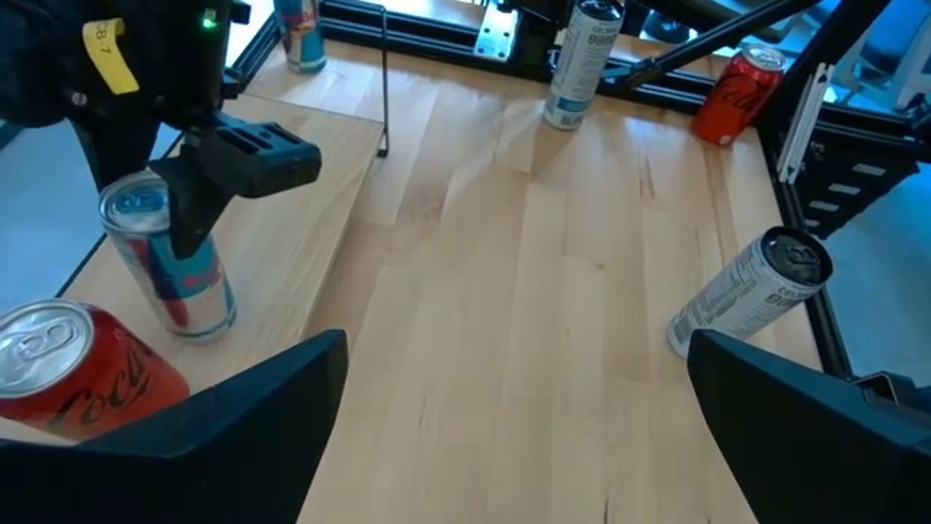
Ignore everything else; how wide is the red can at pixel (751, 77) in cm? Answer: 6.3
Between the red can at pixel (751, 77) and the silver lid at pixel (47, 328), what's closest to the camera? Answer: silver lid
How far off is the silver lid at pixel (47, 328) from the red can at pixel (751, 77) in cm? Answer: 70.6
